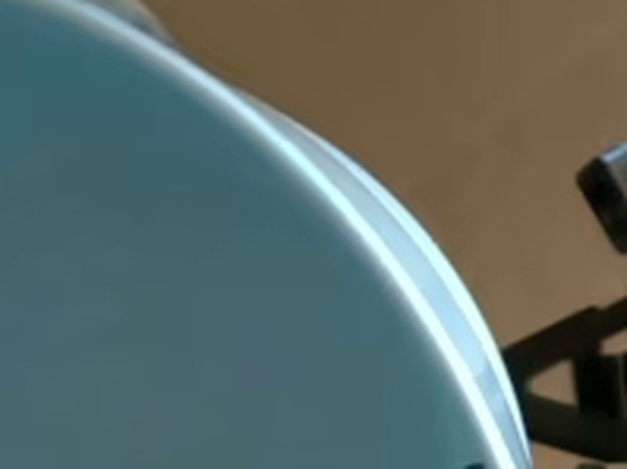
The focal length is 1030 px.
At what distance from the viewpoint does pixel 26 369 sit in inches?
5.61

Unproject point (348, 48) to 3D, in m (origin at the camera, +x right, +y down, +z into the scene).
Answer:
(0.034, -0.172, 0.954)

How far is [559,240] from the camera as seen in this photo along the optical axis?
91.6cm

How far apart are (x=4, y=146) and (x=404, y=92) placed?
0.83m

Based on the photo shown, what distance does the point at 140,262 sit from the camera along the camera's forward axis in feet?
0.43

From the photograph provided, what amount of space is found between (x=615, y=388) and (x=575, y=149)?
0.57 metres

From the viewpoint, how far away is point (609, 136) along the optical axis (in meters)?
0.89

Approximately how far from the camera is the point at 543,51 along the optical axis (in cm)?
89.7

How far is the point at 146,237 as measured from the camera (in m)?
0.13

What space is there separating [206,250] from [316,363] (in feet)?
0.06

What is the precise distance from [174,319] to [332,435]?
0.02m

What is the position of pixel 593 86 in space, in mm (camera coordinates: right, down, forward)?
(251, -132, 887)

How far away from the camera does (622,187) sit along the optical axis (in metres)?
0.39

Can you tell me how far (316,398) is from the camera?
4.77 inches

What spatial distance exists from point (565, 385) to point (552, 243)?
573 mm

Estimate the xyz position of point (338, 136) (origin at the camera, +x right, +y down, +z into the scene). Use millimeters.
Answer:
(27, -91, 967)

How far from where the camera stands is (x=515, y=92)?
91.1cm

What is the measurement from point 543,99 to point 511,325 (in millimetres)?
211
